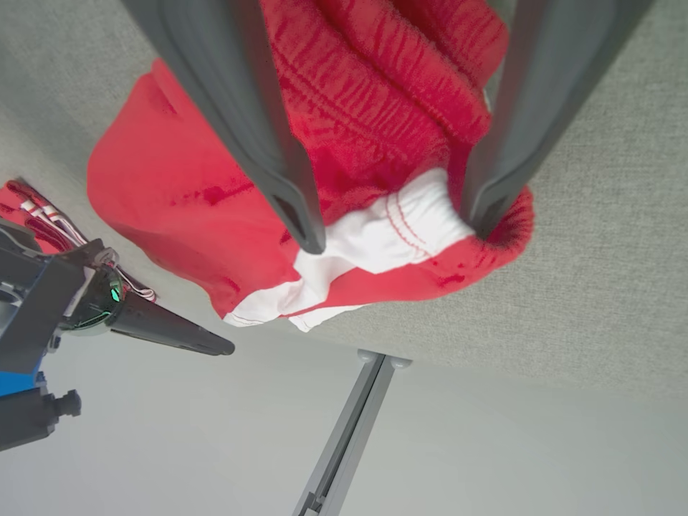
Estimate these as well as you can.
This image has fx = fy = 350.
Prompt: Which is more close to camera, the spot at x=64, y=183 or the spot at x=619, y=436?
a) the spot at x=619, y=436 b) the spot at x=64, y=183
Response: b) the spot at x=64, y=183

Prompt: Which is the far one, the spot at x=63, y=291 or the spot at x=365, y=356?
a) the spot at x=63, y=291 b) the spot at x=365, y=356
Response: b) the spot at x=365, y=356

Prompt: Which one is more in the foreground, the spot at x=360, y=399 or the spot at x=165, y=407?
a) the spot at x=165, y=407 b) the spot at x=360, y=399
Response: b) the spot at x=360, y=399

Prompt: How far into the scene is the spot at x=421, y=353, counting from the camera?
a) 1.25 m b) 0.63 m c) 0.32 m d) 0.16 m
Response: c) 0.32 m

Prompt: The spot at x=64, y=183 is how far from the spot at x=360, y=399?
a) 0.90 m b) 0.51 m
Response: b) 0.51 m

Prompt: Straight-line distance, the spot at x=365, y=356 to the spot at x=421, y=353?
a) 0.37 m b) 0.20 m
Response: a) 0.37 m

